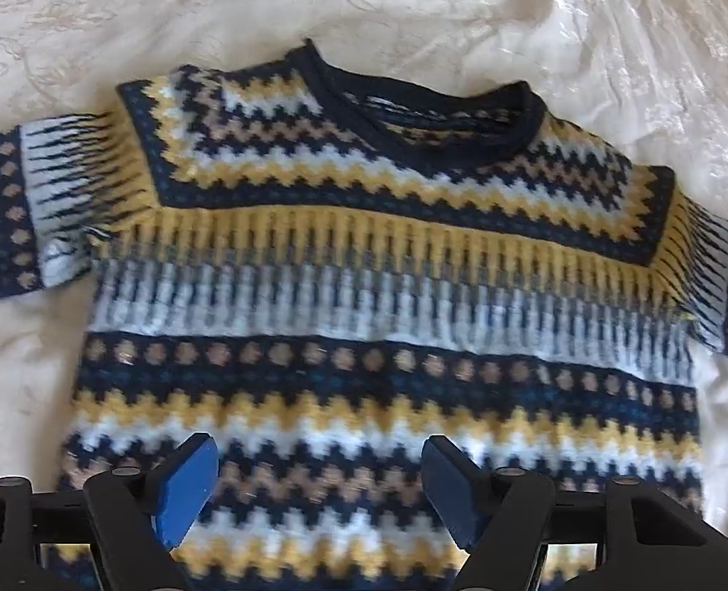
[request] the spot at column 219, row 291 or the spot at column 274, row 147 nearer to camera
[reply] The spot at column 219, row 291.
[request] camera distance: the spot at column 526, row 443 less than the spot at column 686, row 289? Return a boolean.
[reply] True
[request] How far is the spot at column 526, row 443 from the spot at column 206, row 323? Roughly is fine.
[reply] 0.19 meters.
